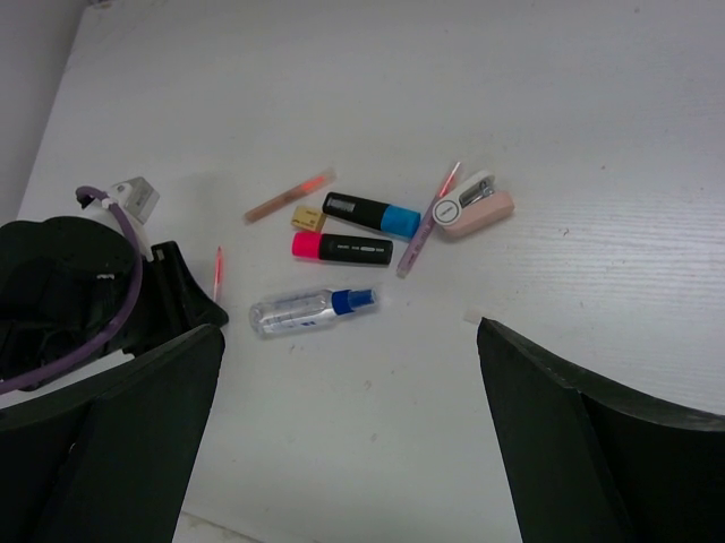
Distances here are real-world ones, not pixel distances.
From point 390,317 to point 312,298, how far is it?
76mm

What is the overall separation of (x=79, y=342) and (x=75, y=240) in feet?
0.236

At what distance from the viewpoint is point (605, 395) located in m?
0.082

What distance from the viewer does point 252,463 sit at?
436mm

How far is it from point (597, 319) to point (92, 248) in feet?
1.215

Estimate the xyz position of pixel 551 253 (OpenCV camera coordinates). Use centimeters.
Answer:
(15.7, -1.7, 37.6)

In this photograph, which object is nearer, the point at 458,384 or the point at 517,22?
the point at 458,384

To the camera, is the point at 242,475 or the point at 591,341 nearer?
the point at 591,341

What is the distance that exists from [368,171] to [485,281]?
0.168 m

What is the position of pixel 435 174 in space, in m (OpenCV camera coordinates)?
(0.069, -0.097, 0.434)

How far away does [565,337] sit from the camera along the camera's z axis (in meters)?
0.356

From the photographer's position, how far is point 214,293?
50.4 centimetres

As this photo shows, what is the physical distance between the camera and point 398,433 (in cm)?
38.9

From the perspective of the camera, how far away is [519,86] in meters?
0.423

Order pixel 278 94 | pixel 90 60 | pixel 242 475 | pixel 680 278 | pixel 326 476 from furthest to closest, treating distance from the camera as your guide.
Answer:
pixel 90 60 → pixel 278 94 → pixel 242 475 → pixel 326 476 → pixel 680 278

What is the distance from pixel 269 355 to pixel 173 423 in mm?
352

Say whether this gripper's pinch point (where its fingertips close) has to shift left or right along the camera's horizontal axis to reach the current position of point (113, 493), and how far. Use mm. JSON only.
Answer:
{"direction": "left", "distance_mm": 44}

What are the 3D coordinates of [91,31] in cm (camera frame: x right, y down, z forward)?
(-45.6, -40.6, 73.7)

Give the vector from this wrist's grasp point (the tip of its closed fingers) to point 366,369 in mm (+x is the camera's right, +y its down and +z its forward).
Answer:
(7, 69, 265)

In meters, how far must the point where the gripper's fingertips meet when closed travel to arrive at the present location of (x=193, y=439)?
0.056

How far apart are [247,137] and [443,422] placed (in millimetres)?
395

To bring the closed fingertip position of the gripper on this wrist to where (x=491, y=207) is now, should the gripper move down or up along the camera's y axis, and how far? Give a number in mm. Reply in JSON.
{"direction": "up", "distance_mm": 76}

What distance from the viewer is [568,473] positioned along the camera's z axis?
8.3cm

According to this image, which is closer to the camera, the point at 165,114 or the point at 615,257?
the point at 615,257

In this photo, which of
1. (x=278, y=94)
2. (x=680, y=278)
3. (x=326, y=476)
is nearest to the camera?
(x=680, y=278)

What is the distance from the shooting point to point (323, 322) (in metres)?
0.427

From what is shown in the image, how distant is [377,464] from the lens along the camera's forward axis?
389mm
